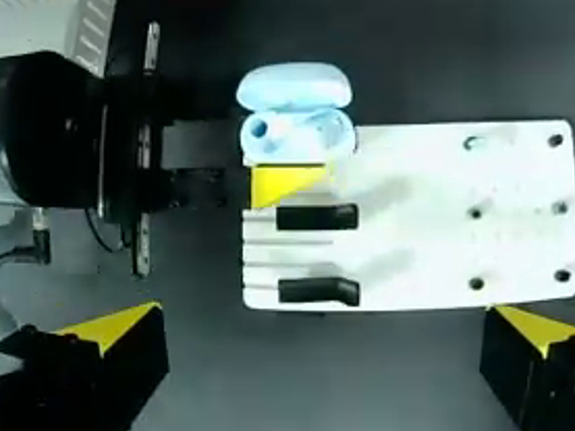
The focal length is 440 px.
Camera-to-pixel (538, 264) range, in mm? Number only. 333
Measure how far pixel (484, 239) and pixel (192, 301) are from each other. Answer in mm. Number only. 269
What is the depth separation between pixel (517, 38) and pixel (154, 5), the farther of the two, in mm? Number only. 85
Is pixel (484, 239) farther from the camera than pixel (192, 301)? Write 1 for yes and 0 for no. 0
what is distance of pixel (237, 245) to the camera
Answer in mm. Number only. 398
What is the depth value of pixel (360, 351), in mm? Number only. 371
